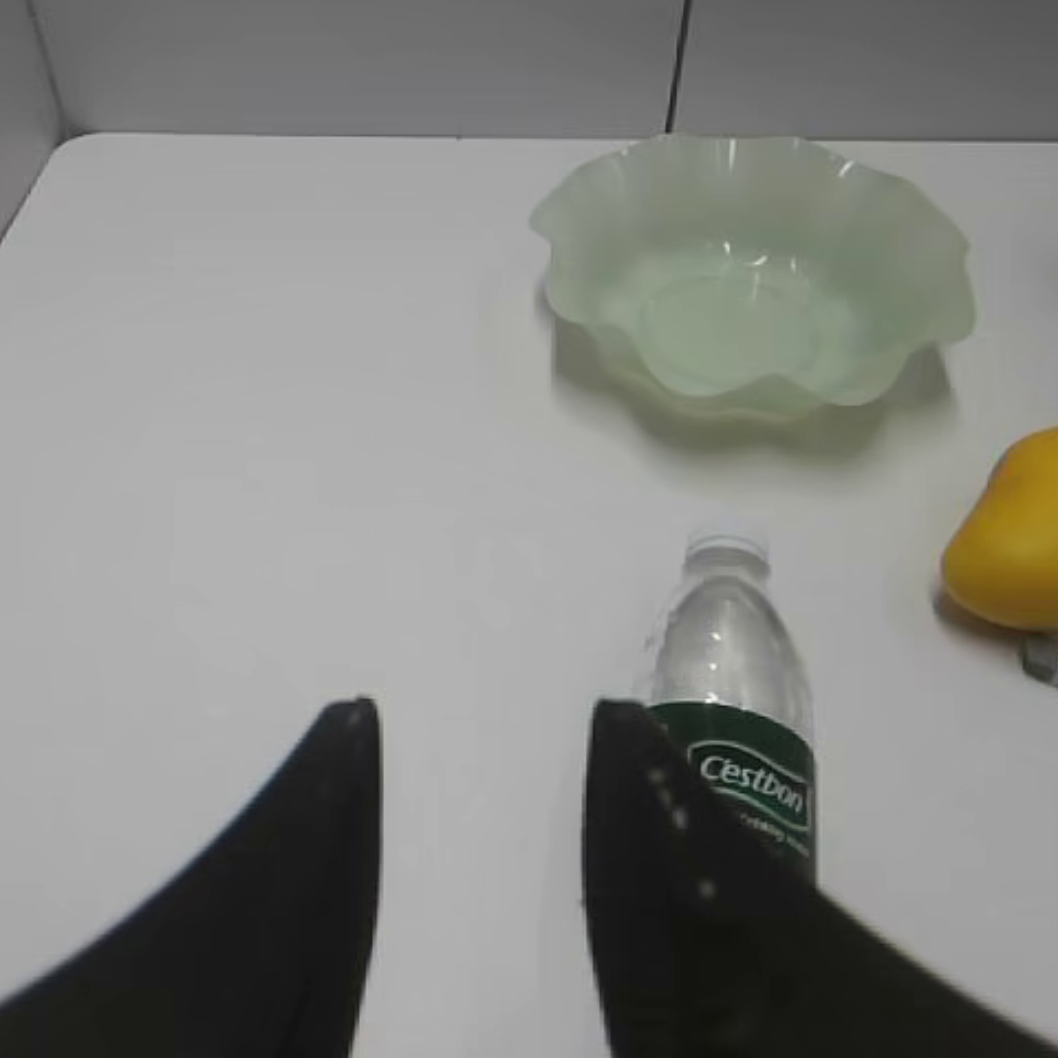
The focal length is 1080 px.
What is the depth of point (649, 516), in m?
0.477
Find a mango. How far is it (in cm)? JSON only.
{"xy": [1056, 527], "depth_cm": 40.3}
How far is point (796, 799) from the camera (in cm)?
33.5
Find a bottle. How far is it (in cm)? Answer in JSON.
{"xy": [737, 706], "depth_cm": 35.2}
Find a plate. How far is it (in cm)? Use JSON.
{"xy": [754, 274], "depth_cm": 59.2}
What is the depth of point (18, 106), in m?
0.651
